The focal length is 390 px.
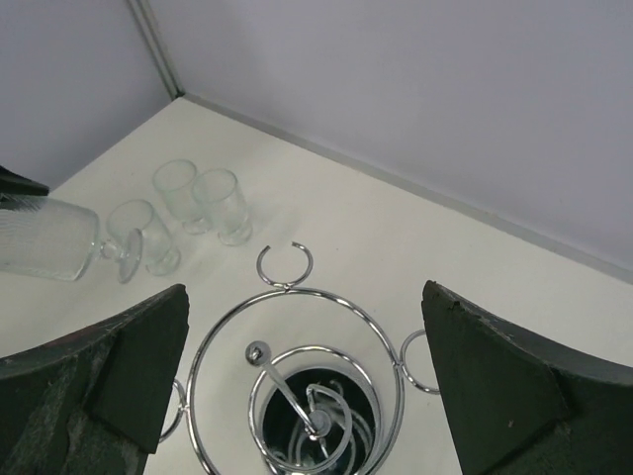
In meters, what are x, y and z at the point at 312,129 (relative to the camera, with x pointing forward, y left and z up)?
(0.750, 0.009, 0.216)

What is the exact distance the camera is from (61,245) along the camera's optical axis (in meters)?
0.314

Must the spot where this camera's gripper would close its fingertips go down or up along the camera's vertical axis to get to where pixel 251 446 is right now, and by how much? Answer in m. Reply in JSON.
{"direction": "down", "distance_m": 0.222}

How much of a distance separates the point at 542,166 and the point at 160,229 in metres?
0.539

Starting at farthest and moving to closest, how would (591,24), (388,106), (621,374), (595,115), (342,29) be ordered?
1. (388,106)
2. (342,29)
3. (595,115)
4. (591,24)
5. (621,374)

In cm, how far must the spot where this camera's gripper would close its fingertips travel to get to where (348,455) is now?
35.7

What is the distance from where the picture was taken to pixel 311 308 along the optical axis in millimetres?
549

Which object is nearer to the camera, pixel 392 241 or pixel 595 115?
pixel 595 115

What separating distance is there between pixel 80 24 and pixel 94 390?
86.3cm

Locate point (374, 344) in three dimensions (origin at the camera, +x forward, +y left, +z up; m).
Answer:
(0.509, -0.076, -0.137)

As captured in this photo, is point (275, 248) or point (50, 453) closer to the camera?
point (50, 453)

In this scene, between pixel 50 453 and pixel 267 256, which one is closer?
pixel 50 453

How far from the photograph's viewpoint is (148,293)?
1.934ft

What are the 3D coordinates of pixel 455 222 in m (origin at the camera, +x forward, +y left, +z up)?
(0.611, -0.219, 0.029)

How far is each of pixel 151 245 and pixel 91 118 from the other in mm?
431

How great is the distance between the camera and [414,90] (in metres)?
0.553

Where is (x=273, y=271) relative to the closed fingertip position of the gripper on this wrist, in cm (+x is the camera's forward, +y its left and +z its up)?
(44.2, 6.2, -2.7)

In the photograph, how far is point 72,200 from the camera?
28.59 inches

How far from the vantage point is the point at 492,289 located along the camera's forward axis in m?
0.537

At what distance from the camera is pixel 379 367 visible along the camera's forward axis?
0.490 metres

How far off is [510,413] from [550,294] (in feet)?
1.706

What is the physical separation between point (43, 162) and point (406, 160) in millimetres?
708

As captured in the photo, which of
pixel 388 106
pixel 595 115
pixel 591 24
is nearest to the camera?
pixel 591 24

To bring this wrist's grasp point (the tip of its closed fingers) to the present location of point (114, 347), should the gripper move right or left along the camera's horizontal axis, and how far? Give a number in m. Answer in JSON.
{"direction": "left", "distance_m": 0.044}

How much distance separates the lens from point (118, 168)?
767 millimetres

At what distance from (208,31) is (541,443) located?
0.823m

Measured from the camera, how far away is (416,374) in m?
0.481
